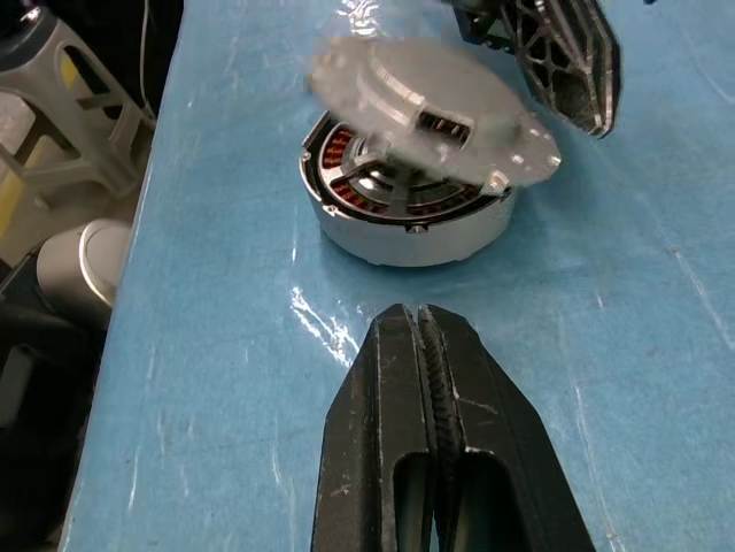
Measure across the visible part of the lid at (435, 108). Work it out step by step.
Actual span ~ 9.0 cm
Edge pixels: (317, 55), (558, 164)
Span in pixels = sqrt((558 - 317)**2 + (164 - 55)**2) = 265 px
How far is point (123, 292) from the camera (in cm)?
21.7
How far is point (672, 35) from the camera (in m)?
0.26
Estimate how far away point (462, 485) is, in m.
0.06
